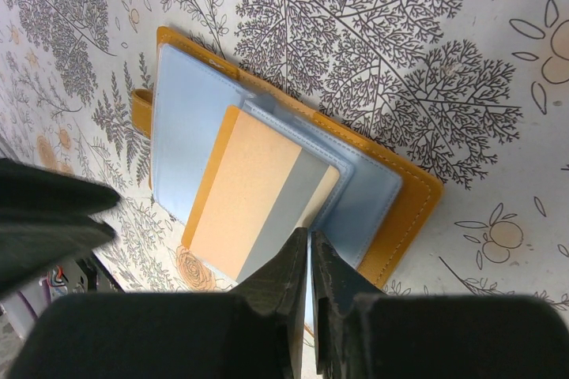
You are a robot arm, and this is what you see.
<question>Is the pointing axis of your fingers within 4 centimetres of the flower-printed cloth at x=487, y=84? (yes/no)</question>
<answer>no</answer>
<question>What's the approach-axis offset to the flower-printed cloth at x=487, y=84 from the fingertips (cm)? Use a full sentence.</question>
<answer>Depth-wise, along the approach, the flower-printed cloth at x=487, y=84 lies in front of the fingers by 1.0 centimetres.</answer>
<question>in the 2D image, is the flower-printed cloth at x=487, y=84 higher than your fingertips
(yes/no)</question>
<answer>Yes.</answer>
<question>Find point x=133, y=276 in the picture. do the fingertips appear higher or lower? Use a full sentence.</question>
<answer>The fingertips are higher in the picture.</answer>
